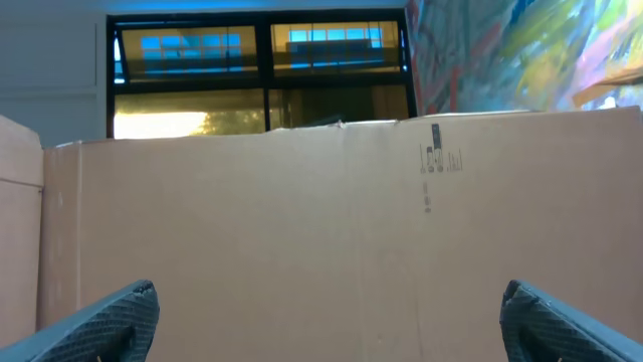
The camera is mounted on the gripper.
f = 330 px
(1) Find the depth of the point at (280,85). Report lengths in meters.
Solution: It's 2.679 m away.
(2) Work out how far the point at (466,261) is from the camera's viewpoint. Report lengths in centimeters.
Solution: It's 80.2 cm away.
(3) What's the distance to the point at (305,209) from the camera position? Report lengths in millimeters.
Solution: I'd say 802 mm.
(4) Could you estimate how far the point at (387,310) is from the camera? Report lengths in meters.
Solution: The point at (387,310) sits about 0.781 m away.
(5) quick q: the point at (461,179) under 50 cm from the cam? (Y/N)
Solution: N
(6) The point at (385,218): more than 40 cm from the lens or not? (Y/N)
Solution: Y
